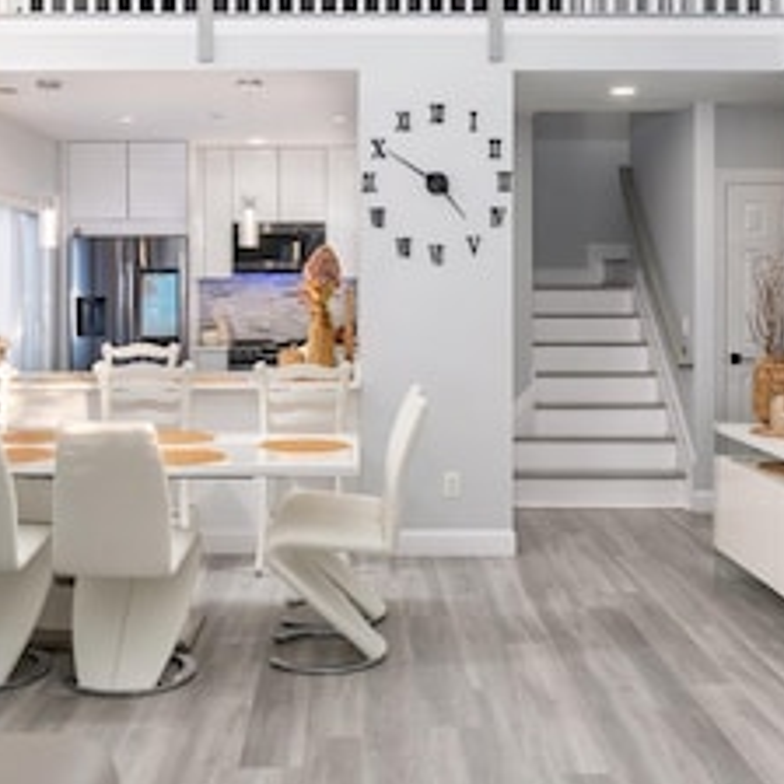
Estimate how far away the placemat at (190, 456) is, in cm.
440.8
